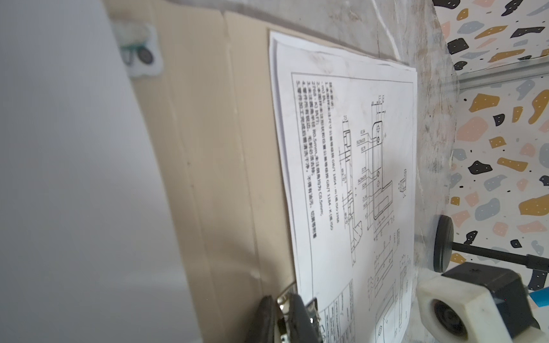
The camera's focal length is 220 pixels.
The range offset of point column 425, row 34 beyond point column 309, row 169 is 153 mm.
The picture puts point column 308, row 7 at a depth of 106 mm.
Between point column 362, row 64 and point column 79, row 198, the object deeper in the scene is point column 362, row 64.
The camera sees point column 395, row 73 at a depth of 193 mm.
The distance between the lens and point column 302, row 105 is 101 mm.
